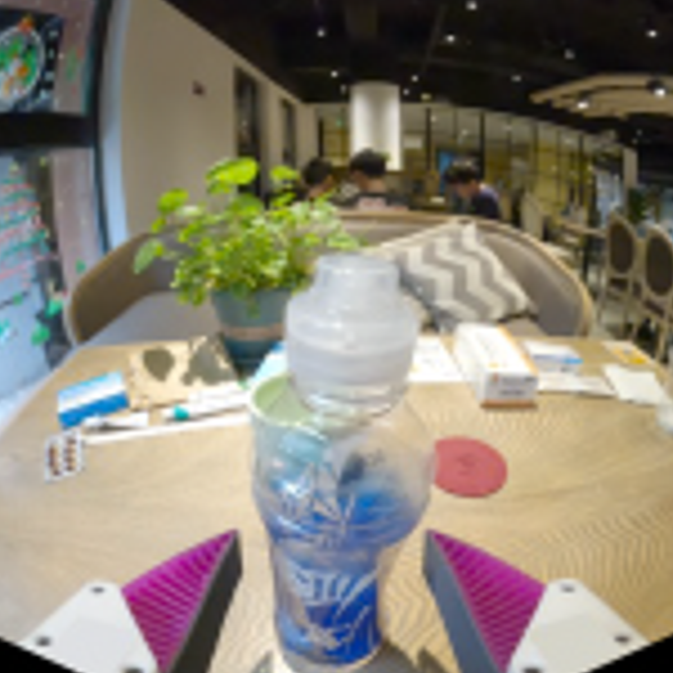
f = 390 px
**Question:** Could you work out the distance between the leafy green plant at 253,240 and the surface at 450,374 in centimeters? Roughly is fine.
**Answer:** 33 cm.

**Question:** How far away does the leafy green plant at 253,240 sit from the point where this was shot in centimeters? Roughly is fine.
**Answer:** 51 cm.

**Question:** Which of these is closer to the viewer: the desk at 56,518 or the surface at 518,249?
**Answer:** The desk at 56,518.

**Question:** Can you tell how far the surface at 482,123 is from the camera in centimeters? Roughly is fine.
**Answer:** 549 cm.

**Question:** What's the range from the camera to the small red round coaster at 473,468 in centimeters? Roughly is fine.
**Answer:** 36 cm.

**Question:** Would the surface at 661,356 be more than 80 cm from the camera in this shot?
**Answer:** Yes.

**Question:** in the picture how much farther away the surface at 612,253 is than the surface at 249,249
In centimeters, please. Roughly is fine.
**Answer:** 206 cm.

